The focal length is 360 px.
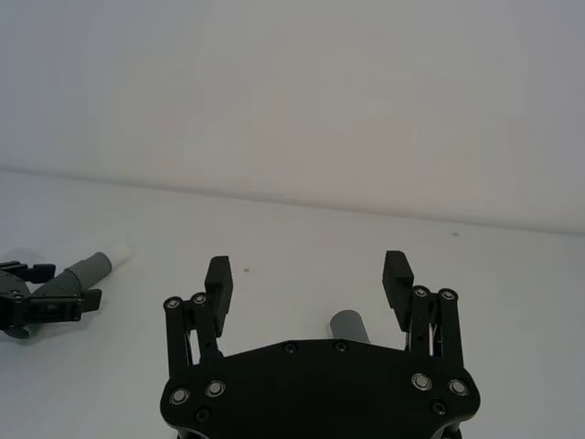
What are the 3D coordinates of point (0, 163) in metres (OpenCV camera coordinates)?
(-0.462, -0.088, 0.559)

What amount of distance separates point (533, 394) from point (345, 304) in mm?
162

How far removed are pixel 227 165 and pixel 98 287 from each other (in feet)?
0.732

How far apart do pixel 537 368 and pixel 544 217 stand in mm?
229

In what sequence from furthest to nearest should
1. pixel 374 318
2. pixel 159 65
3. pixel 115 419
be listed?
pixel 159 65 > pixel 374 318 > pixel 115 419

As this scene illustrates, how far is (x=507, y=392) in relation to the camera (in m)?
0.275

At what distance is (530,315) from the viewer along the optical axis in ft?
1.122

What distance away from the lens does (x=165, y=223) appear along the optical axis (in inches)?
17.61

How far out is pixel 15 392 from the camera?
10.31 inches

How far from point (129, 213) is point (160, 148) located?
0.101 metres

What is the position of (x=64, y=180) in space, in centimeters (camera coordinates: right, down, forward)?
(-34.1, -5.7, 52.8)

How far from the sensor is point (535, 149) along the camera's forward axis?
406 mm

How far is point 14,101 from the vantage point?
495mm

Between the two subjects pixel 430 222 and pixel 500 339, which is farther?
pixel 430 222

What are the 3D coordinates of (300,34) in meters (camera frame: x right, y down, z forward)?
(0.006, -0.200, 0.386)

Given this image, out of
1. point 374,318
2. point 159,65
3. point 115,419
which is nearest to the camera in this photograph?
point 115,419

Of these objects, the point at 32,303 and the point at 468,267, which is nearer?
the point at 32,303

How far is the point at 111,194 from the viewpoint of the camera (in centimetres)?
50.0

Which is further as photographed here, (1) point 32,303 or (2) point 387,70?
(2) point 387,70

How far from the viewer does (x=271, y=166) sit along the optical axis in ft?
1.577

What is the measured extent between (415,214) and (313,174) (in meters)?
0.146

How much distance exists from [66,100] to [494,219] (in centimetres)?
59.0

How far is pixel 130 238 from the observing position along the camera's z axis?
0.420m
